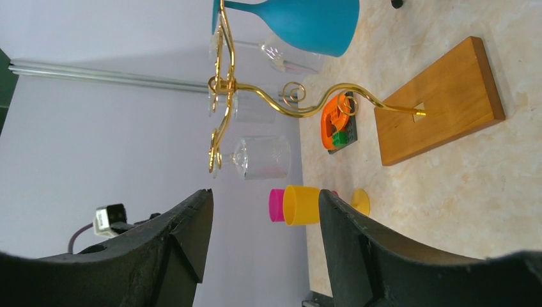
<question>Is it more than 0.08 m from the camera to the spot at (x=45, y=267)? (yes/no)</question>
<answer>No</answer>
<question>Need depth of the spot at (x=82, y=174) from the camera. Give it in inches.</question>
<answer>32.5 in, roughly.</answer>
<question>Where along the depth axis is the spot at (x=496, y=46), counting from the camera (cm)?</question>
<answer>The depth is 34.3 cm.</answer>
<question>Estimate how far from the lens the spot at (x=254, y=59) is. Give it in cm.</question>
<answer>Roughly 89.2 cm from the viewpoint.</answer>
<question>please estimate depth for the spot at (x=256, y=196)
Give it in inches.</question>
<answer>Approximately 37.3 in.</answer>
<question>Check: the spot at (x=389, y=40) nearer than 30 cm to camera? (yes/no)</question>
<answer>No</answer>
